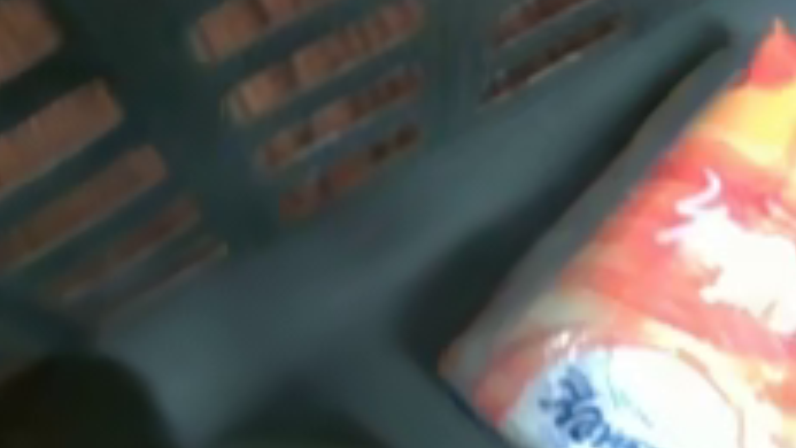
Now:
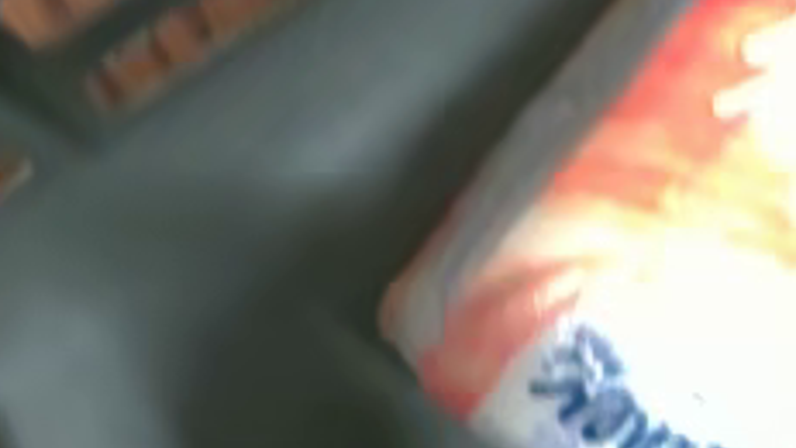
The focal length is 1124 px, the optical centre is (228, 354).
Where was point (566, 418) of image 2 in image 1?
[560, 424]
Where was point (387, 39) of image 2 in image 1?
[454, 186]
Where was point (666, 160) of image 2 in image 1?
[626, 268]
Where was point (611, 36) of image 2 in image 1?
[597, 194]
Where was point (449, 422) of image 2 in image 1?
[481, 441]
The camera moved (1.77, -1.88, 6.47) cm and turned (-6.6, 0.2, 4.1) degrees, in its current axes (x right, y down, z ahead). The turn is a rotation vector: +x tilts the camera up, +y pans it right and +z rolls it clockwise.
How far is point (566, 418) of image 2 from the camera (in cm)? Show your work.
Match in image 1: (560, 424)
Lens distortion: small
Corrected for the turn = (560, 424) rotated by (6.6, -0.2, -4.1) degrees = (555, 271)
Parallax in y = 271 - 418 = -147 px
Pixels from centre = 271 - 354 = -83 px
Depth = (focal length · move down - pixels from centre · move ahead) / parallax = (1124 · (-1.88) - (-83) · 6.47) / (-147) = (-2113.12 - (-537.01)) / (-147) = -1576.11 / (-147) = 10.7 cm
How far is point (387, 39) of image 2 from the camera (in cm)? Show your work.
Match in image 1: (454, 186)
Lens distortion: small
Corrected for the turn = (454, 186) rotated by (6.6, -0.2, -4.1) degrees = (438, 35)
Parallax in x = 438 - 387 = 51 px
Pixels from centre = 438 - 228 = 210 px
Depth = (focal length · move right - pixels from centre · move ahead) / parallax = (1124 · 1.77 - 210 · 6.47) / 51 = (1989.48 - 1358.7) / 51 = 630.78 / 51 = 12.4 cm
